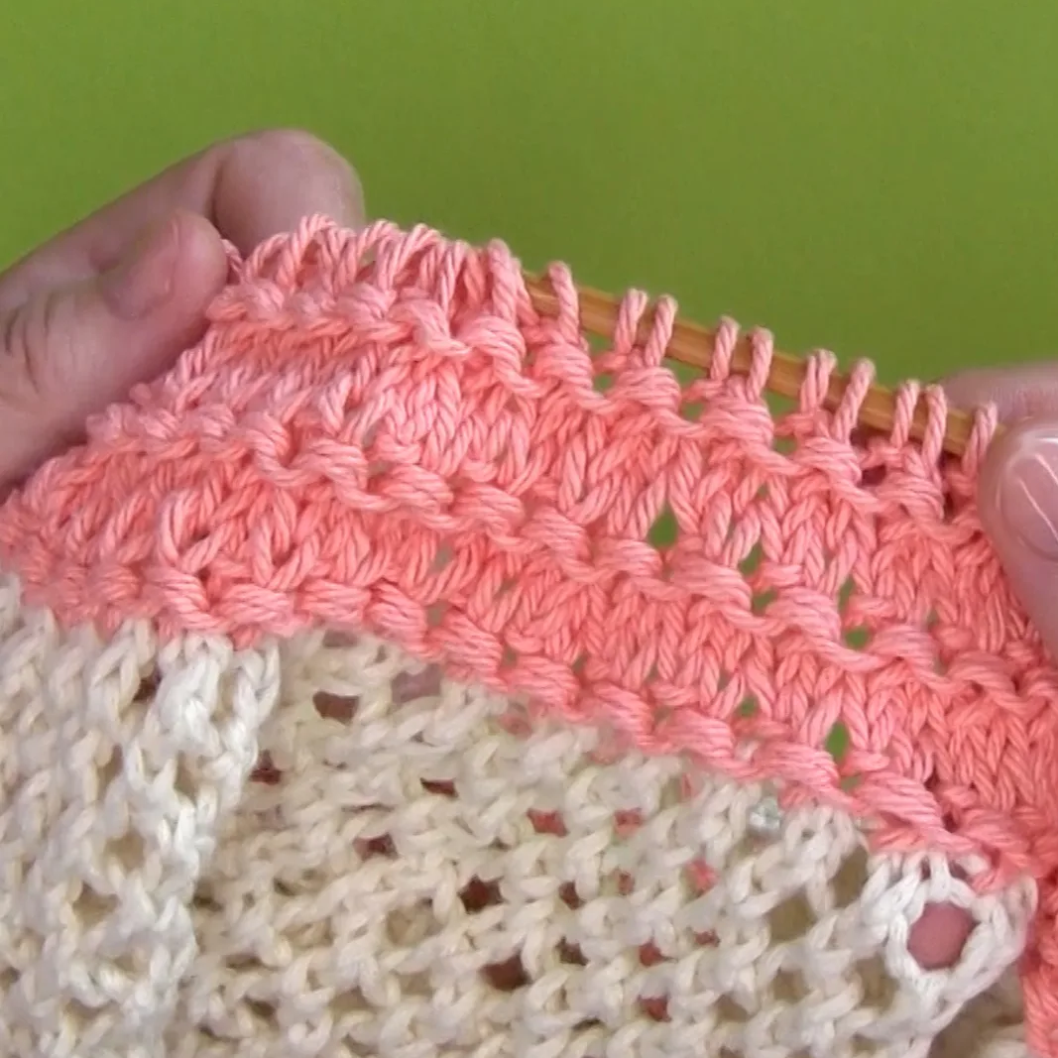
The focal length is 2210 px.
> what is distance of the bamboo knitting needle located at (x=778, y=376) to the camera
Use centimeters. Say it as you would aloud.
twenty-four centimetres
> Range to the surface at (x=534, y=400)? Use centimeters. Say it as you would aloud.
twenty-five centimetres
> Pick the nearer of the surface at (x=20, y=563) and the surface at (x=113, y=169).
the surface at (x=20, y=563)
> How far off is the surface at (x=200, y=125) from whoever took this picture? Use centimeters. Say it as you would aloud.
thirty-five centimetres
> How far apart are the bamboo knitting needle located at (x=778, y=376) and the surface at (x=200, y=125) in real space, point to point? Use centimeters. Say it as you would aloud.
fourteen centimetres
